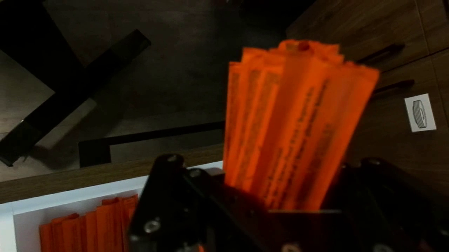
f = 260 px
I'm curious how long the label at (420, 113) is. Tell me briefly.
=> Roughly 9.8 centimetres at its longest.
